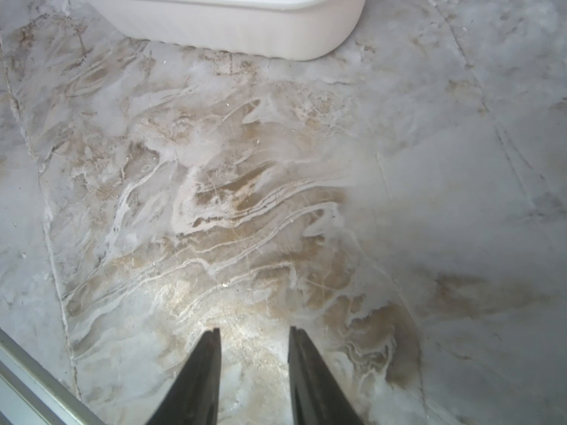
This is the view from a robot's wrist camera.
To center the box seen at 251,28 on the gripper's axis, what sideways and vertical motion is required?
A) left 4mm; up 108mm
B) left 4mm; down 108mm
A

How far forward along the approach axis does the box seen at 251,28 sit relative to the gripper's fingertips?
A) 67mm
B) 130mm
B

